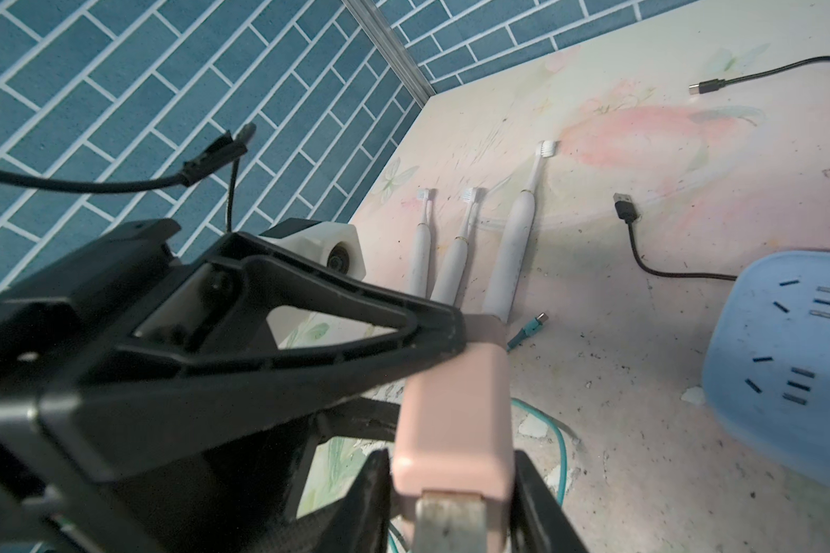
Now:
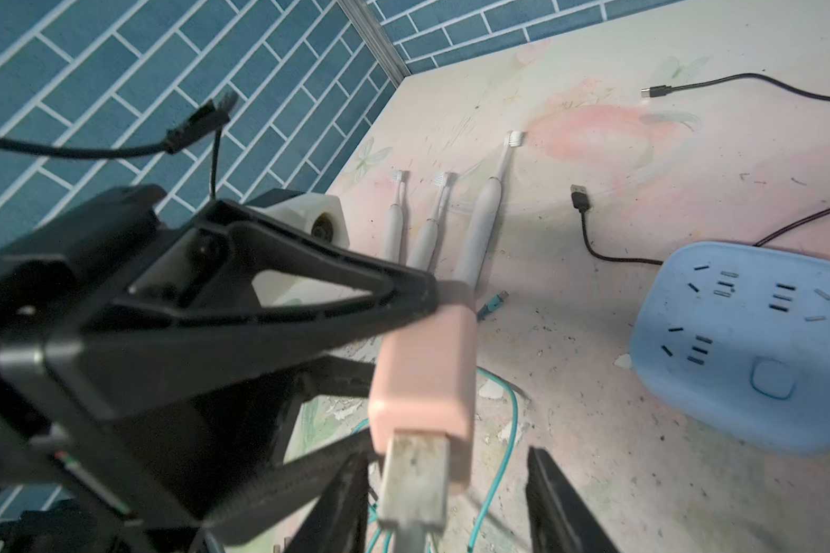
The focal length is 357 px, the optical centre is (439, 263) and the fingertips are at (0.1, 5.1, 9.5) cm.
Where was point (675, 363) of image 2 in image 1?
[767, 402]
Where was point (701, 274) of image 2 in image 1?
[790, 290]
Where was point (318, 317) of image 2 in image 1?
[337, 359]
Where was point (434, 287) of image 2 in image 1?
[461, 323]
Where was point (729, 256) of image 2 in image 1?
[825, 268]
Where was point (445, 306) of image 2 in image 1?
[475, 344]
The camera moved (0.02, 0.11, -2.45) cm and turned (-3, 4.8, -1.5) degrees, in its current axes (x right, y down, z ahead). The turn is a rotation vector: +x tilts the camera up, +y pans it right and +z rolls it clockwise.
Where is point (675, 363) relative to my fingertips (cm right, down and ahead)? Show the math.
Match in image 1: (767, 402)
Lens distortion: small
Without the rotation = (767, 402) rotated by (3, -4.8, 1.5) degrees = (707, 380)
Disparity in x = 707 - 675 = 32 px
Pixels from centre = 707 - 439 = 268 px
Depth = (focal length * move right - pixels from centre * move ahead) / disparity = (357 * 0.02 - 268 * (-2.45)) / 32 = (7.14 - (-656.6)) / 32 = 663.74 / 32 = 20.7 cm
Right of the camera ≈ 13.7 cm
Down from the camera ≈ 5.4 cm
From the fingertips = (right, down, depth) - fingertips = (13.7, 5.4, 20.7) - (0.1, 5.1, 9.5) = (13.6, 0.3, 11.2) cm
Between the fingers? no
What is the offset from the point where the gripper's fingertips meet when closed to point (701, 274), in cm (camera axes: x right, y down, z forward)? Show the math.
Match in image 1: (790, 290)
Lens distortion: small
Without the rotation = (790, 290) rotated by (3, -4.8, 1.5) degrees = (734, 278)
Disparity in x = 734 - 701 = 33 px
Pixels from centre = 734 - 439 = 295 px
Depth = (focal length * move right - pixels from centre * move ahead) / disparity = (357 * 0.02 - 295 * (-2.45)) / 33 = (7.14 - (-722.75)) / 33 = 729.89 / 33 = 22.1 cm
Right of the camera = (x - centre x) * depth / focal length = (701 - 439) * 22.1 / 357 = 16.2 cm
Down from the camera = (y - centre y) * depth / focal length = (274 - 263) * 22.1 / 357 = 0.7 cm
From the fingertips = (right, down, depth) - fingertips = (16.2, 0.7, 22.1) - (0.1, 5.1, 9.5) = (16.1, -4.4, 12.6) cm
Between the fingers? no
